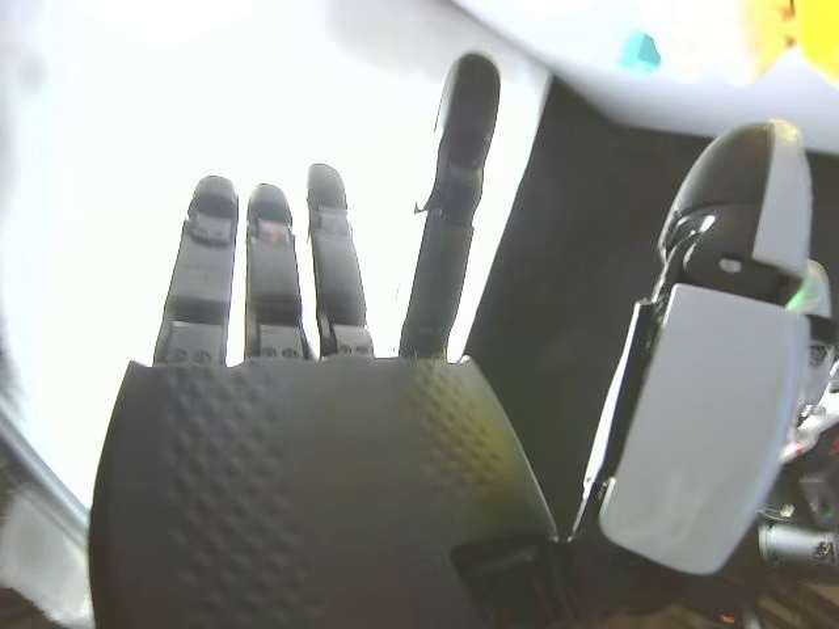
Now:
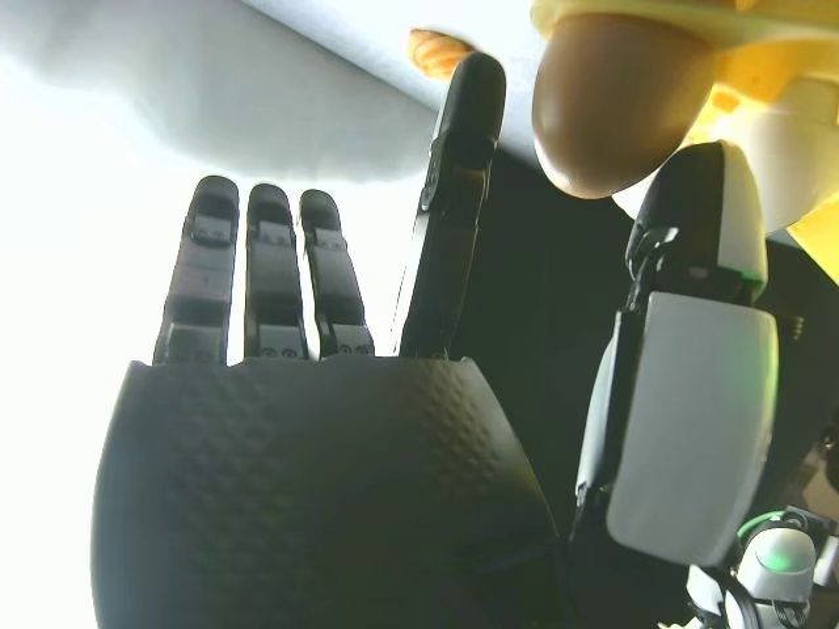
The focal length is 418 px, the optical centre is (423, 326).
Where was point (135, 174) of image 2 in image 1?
[290, 60]
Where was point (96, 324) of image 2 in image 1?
[255, 164]
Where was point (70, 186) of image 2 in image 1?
[250, 63]
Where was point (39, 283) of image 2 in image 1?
[224, 128]
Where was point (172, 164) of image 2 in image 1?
[314, 57]
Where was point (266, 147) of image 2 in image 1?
[378, 54]
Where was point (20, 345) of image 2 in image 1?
[207, 170]
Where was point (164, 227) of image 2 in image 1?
[305, 102]
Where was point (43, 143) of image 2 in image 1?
[239, 31]
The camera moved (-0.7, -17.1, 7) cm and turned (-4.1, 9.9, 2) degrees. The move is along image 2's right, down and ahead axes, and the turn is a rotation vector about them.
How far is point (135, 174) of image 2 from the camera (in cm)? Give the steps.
Same point in image 1: (290, 60)
Lens distortion: too large to triangulate
Estimated depth ≈ 26.5 cm
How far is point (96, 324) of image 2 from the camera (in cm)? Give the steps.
Same point in image 1: (255, 164)
Lens distortion: too large to triangulate
Estimated depth ≈ 27.2 cm
